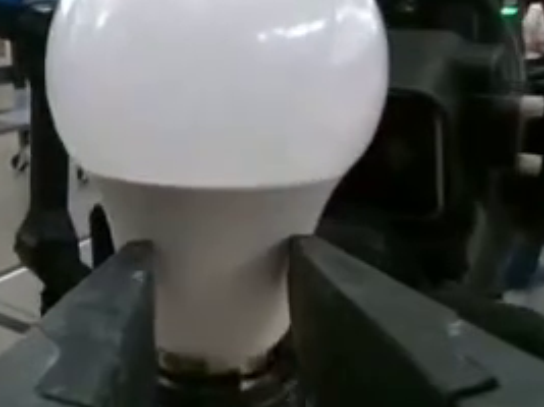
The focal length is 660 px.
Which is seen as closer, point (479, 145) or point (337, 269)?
point (337, 269)

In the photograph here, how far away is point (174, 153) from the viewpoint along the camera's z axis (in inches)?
3.87

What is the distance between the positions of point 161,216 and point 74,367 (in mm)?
43

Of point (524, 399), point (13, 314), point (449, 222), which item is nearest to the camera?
point (524, 399)

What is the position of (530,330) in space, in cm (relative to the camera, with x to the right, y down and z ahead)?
(5.6, 2.8, 15.9)

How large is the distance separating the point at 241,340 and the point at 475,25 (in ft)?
0.38

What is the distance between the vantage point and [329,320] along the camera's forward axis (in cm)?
9.0

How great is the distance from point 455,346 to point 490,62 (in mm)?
129

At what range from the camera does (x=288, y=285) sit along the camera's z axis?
4.26 inches

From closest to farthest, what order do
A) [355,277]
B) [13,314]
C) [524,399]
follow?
[524,399]
[355,277]
[13,314]

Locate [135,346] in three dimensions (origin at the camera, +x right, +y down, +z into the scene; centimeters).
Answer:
(-1.7, 1.7, 8.0)

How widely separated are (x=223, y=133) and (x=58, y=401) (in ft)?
0.17

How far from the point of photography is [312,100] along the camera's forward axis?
10.1 cm

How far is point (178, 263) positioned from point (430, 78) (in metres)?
0.11

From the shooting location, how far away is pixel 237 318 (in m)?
0.11

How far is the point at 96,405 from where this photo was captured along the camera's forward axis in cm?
6.0

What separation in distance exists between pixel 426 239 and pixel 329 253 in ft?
0.32

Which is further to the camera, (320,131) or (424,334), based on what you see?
(320,131)

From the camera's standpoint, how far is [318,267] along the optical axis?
0.10 m

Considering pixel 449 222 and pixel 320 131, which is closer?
pixel 320 131

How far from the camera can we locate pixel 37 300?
2.39m

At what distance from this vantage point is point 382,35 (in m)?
0.12

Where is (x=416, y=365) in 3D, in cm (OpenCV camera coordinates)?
(1.4, 1.6, 7.0)
